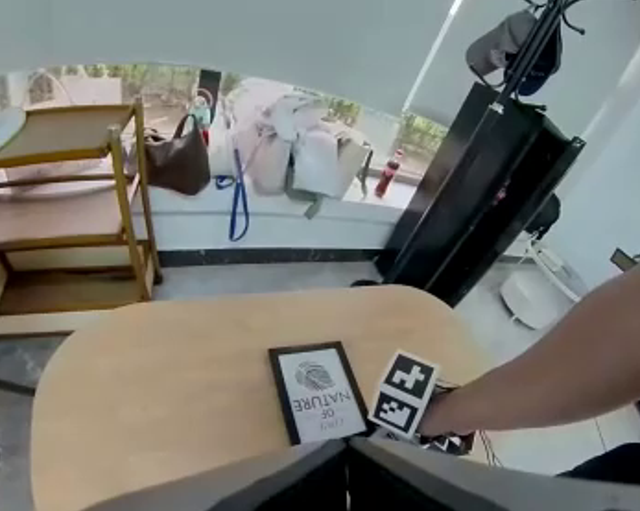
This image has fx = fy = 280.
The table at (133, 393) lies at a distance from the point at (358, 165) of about 106cm.
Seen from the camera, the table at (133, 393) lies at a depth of 36cm.
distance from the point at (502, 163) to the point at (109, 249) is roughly 149cm
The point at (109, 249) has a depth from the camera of 95cm.
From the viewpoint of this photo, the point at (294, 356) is 50cm away.
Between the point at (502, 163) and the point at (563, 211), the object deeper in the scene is the point at (563, 211).
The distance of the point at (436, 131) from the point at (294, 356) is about 161cm.
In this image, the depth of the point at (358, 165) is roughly 113cm.
